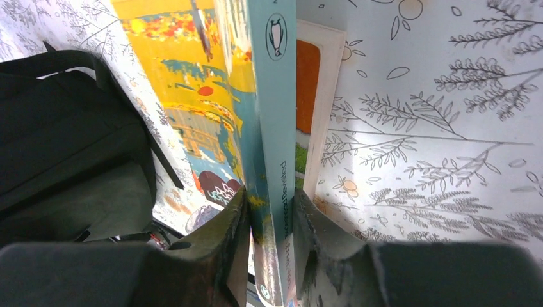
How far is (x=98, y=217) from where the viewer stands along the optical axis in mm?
375

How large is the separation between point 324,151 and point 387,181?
0.153 feet

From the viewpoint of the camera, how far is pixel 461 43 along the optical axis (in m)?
0.11

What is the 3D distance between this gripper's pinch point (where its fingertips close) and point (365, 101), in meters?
0.07

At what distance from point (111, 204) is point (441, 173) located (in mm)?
384

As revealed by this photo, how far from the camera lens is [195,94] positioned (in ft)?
0.46

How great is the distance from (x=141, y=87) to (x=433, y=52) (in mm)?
279

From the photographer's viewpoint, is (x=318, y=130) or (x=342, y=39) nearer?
(x=342, y=39)

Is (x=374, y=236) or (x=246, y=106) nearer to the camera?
(x=246, y=106)

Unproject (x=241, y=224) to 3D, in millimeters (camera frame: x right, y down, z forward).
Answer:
(-10, 22, 89)

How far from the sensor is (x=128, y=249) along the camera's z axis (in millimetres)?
33

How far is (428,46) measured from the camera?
122 millimetres

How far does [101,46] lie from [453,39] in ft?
1.06

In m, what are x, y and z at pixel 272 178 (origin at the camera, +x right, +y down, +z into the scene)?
(-0.001, 0.008, 0.110)

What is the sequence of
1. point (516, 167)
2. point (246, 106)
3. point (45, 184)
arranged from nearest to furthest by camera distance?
point (246, 106), point (516, 167), point (45, 184)

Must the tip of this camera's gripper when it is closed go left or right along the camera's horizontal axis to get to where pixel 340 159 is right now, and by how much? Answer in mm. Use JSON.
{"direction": "right", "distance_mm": 47}

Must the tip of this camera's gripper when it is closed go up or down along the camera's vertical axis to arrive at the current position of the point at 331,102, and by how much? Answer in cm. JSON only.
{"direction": "up", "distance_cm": 5.2}

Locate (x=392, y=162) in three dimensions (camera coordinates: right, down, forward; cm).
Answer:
(7.3, 0.3, 17.0)

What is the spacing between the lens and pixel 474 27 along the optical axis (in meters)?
0.11

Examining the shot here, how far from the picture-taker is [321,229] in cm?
8.4

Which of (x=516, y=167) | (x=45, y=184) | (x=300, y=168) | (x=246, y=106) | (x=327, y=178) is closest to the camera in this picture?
(x=246, y=106)

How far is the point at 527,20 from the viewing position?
0.10 metres

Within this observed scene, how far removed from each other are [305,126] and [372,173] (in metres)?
0.06

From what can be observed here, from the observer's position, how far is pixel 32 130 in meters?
0.29

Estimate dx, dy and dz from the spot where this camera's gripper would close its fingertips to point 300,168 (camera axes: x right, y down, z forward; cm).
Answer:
(1.8, -1.1, 3.1)

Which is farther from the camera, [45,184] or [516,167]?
[45,184]

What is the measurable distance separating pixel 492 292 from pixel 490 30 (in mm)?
117
